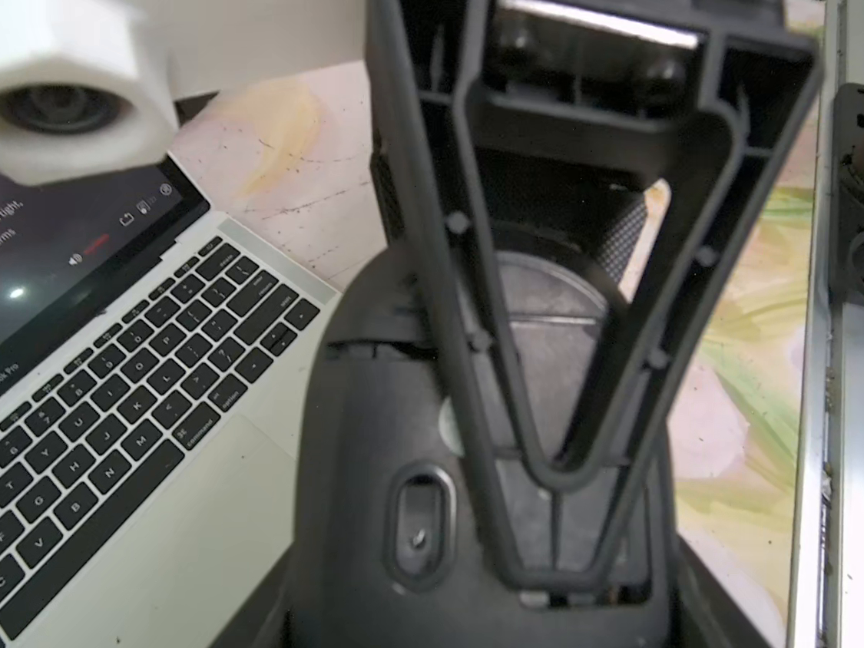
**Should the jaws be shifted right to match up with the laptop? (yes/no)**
no

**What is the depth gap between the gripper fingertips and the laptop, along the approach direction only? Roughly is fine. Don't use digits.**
one hundred eighty-nine millimetres

